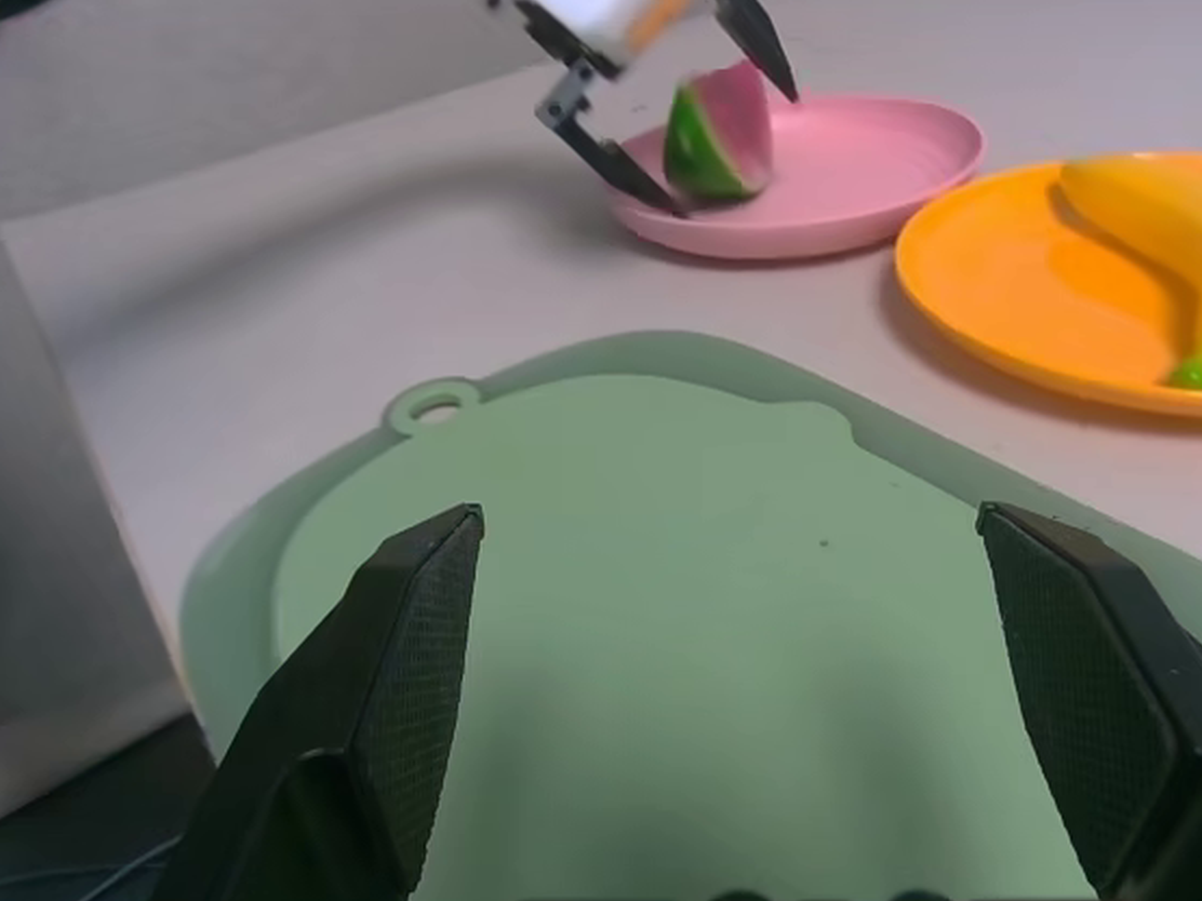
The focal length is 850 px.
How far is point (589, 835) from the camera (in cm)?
17.5
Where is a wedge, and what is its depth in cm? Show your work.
Position in the image: (714, 132)
Edge pixels: (704, 71), (726, 201)
Size in the image = √((726 - 704)² + (201 - 71)²) = 132 px
True size ≈ 6.1 cm
Depth = focal length × true size / size in the image = 850 × 6.1 / 132 = 39.3 cm
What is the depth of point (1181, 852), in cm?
8.1
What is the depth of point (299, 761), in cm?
7.7
